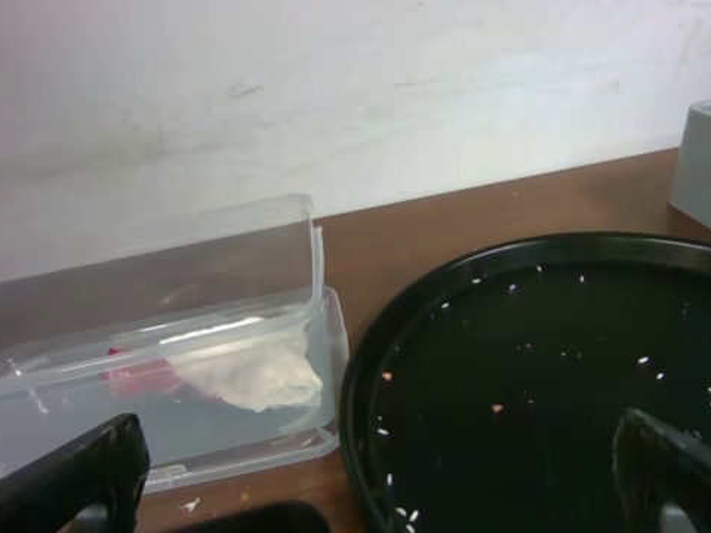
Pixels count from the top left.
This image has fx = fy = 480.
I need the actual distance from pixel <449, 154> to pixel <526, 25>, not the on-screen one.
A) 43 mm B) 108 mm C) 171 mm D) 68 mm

C) 171 mm

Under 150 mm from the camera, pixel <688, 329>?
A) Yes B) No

B) No

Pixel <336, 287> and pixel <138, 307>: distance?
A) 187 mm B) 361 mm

A) 187 mm

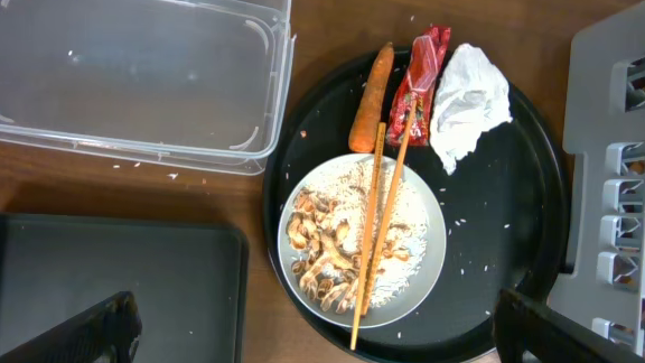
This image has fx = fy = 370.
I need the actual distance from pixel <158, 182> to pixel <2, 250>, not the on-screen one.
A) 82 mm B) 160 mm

B) 160 mm

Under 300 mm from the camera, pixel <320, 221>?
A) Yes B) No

B) No

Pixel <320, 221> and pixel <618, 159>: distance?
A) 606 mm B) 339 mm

B) 339 mm

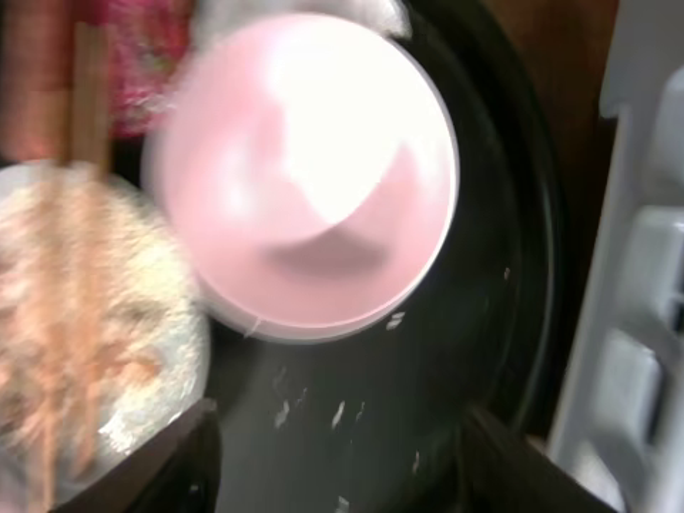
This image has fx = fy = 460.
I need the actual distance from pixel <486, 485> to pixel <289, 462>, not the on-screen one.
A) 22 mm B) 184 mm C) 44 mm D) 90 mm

B) 184 mm

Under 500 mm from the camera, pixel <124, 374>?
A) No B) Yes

B) Yes

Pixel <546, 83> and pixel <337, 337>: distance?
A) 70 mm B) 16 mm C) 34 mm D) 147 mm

D) 147 mm

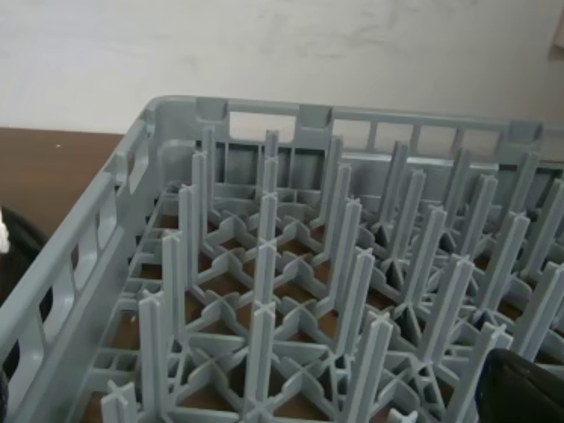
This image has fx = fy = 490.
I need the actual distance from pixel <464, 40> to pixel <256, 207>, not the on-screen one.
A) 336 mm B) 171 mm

A) 336 mm

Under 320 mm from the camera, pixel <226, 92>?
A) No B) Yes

A) No

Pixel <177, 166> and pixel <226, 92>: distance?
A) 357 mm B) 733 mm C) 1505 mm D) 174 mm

D) 174 mm

